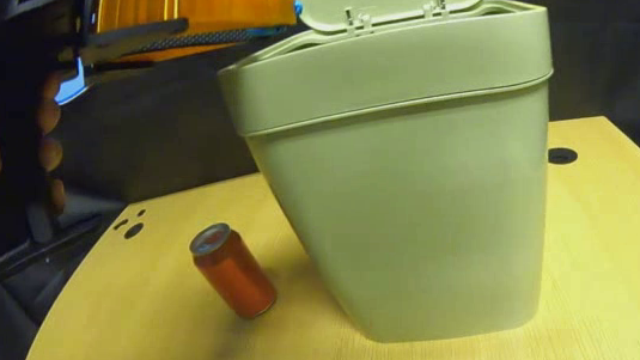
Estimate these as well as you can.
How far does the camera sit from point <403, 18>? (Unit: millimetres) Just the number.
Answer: 319
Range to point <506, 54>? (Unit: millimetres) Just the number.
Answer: 157
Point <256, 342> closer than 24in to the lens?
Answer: yes
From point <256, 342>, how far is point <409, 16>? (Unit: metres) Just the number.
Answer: 0.405
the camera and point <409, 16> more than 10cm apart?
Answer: yes
